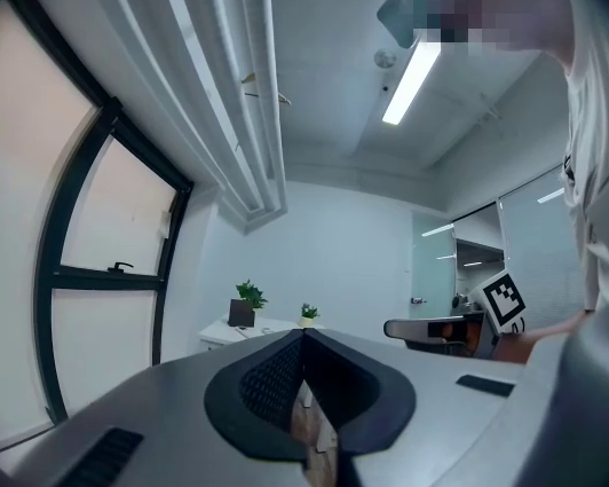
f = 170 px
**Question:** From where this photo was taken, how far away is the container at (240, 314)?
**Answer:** about 1.02 m

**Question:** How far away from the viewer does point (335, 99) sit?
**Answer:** about 1.86 m

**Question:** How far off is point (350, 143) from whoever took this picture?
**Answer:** about 2.60 m

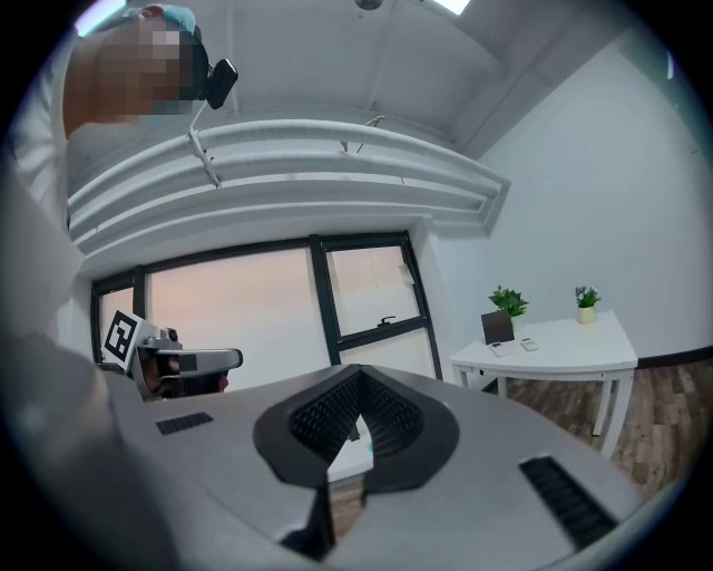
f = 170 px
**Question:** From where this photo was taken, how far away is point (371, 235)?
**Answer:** about 1.52 m

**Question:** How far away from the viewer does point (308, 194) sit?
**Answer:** about 1.14 m

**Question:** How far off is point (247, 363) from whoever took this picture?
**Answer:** about 1.04 m

